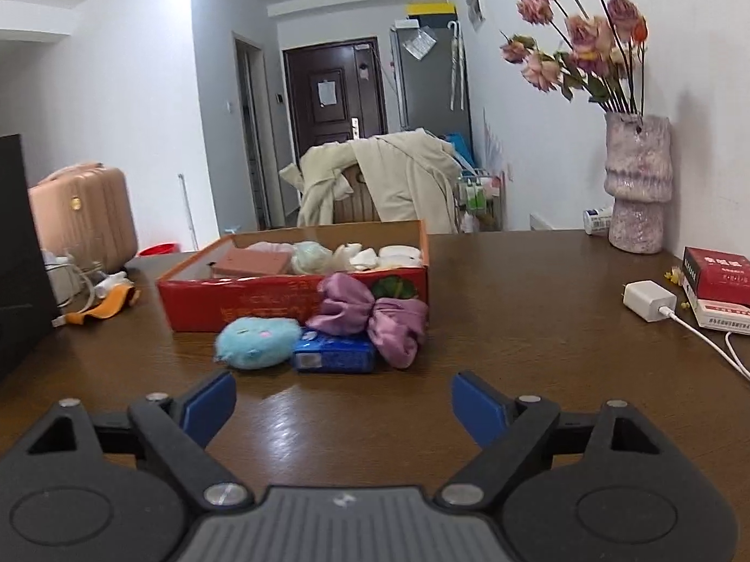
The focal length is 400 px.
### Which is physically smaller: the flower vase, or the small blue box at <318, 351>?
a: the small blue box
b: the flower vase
a

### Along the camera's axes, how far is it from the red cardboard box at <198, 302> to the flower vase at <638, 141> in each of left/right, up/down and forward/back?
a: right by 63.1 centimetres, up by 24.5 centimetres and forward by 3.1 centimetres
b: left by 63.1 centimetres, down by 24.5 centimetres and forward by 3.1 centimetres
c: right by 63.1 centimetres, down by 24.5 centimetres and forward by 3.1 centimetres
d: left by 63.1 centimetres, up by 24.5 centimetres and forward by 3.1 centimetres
a

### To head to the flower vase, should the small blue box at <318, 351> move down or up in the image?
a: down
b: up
b

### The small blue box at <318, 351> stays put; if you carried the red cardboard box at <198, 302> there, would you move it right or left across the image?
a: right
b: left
a

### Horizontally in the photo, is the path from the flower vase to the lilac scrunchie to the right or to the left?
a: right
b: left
b

